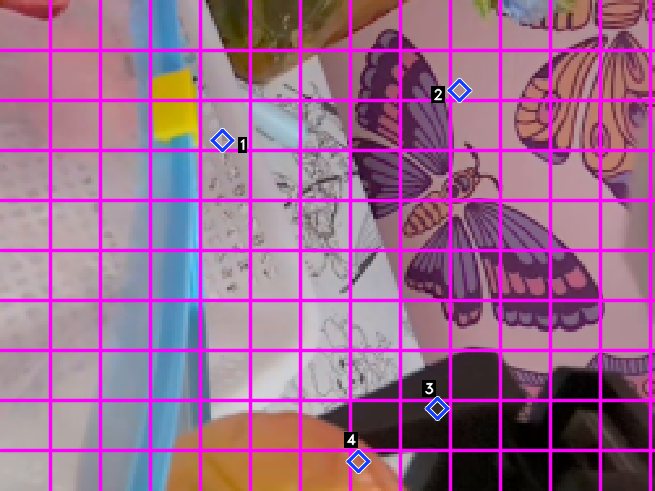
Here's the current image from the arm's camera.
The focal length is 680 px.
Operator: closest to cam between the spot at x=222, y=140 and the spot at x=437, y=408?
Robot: spot at x=437, y=408
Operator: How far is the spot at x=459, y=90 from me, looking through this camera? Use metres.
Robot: 0.731
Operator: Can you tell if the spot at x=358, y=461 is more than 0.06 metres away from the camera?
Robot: Yes.
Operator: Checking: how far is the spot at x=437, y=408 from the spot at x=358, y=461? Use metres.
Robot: 0.043
